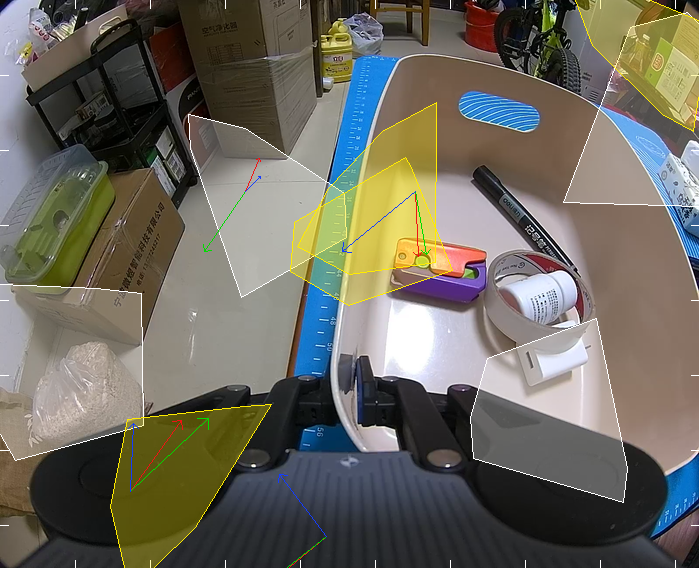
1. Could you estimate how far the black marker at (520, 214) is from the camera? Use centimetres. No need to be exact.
26 cm
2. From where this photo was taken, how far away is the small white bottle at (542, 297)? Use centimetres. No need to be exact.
19 cm
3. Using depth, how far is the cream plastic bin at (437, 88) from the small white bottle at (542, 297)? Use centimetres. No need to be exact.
19 cm
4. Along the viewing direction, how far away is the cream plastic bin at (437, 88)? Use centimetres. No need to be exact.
24 cm
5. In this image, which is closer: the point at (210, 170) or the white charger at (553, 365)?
the white charger at (553, 365)
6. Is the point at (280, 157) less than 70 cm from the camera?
no
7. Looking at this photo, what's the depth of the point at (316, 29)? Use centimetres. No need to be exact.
92 cm
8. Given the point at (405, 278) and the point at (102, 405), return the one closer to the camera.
the point at (405, 278)
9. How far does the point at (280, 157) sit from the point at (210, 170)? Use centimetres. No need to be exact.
25 cm
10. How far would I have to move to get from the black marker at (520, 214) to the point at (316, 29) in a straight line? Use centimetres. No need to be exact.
112 cm
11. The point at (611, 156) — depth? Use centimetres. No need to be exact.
19 cm
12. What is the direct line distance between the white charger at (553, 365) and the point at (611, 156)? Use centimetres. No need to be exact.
18 cm
